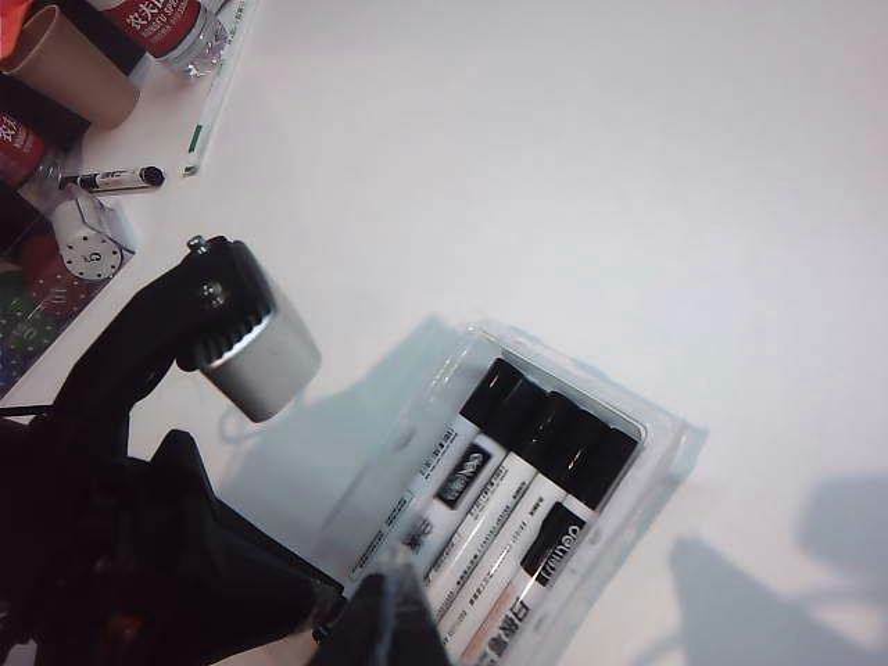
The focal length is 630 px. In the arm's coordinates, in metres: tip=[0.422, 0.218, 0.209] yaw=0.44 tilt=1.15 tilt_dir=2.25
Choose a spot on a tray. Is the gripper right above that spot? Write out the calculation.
Tray: pixel (666, 459)
Spot straight below the gripper: (652, 659)
Gap right in the picture ≈ 0.019 m
Gap up in the picture ≈ 0.061 m
Picture right, in the arm's axes = (cos(yaw), sin(yaw)) = (cos(0.44), sin(0.44)) = (0.905, 0.426)
Picture up, in the arm's axes = (-sin(yaw), cos(yaw)) = (-0.426, 0.905)
Move = gap right × picture right + gap up × picture up = 0.019 × (0.905, 0.426) + 0.061 × (-0.426, 0.905) = (-0.009, 0.063) m
Goal = tip + move = (0.422, 0.218) + (-0.009, 0.063) = (0.413, 0.281) m
Distance to move = √((-0.009)² + 0.063²) = 0.064 m
Lined up (within 0.02 m)? 0.064 ≥ 0.02, so no
